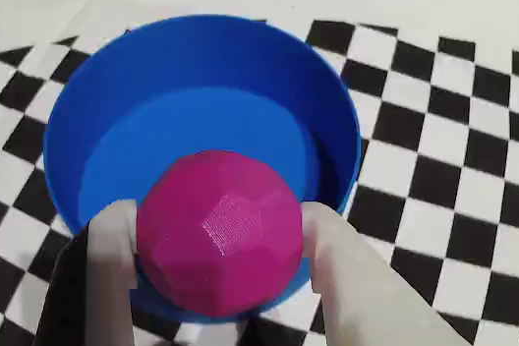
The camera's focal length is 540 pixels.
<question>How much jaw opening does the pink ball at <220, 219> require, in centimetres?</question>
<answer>I'd estimate 3.6 cm.</answer>
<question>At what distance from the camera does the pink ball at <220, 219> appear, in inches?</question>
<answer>Roughly 4.3 in from the viewpoint.</answer>
